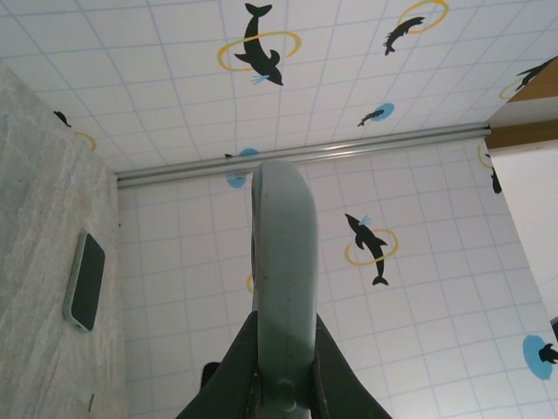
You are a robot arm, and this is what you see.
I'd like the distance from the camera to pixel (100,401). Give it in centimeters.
53.3
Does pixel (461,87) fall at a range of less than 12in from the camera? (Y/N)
N.
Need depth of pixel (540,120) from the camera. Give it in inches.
51.5
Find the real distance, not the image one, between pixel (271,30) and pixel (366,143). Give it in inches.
18.0
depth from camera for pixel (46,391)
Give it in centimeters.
40.8
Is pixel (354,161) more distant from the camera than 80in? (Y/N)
N.
